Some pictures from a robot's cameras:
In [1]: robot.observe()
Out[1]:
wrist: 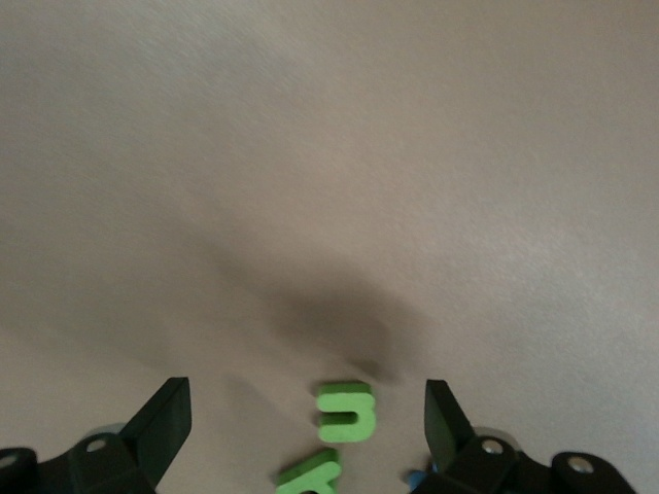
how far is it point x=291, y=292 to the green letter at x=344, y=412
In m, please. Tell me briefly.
0.058 m

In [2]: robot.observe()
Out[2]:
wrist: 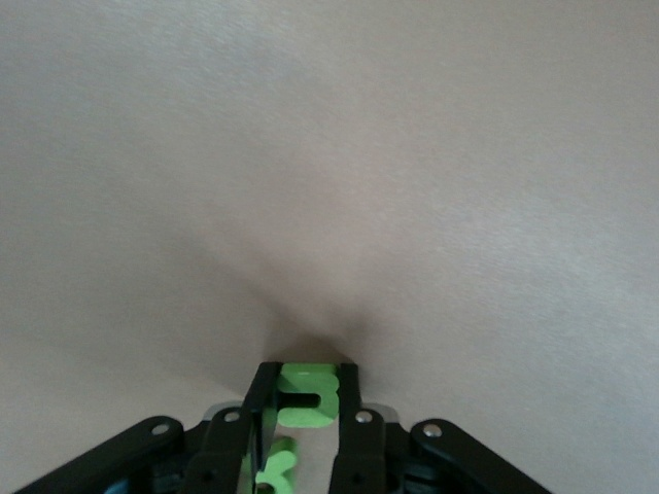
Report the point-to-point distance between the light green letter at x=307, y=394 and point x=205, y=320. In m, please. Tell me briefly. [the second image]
Straight line: 0.048 m.

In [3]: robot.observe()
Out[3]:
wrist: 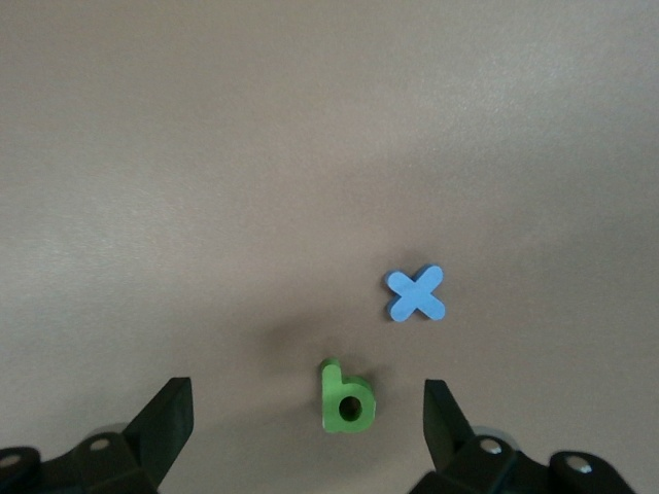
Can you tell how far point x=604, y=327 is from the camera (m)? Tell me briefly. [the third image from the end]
It's about 0.163 m away.

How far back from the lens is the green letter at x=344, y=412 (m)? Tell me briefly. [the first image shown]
It's 0.173 m away.

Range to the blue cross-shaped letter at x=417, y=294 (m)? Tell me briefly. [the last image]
0.173 m from the camera.

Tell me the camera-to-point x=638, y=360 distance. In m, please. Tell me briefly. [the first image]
It's about 0.165 m away.

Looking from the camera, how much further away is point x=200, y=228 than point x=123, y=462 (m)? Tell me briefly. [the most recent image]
About 0.078 m further away.

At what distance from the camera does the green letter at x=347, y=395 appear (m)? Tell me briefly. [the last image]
I'd estimate 0.176 m.

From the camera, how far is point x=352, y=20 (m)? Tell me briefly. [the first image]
It's roughly 0.144 m from the lens.

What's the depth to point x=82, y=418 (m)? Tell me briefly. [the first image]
Estimated at 0.175 m.

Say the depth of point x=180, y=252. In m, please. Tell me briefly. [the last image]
0.176 m from the camera.

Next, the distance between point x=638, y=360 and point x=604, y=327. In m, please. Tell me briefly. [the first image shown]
Around 0.021 m.

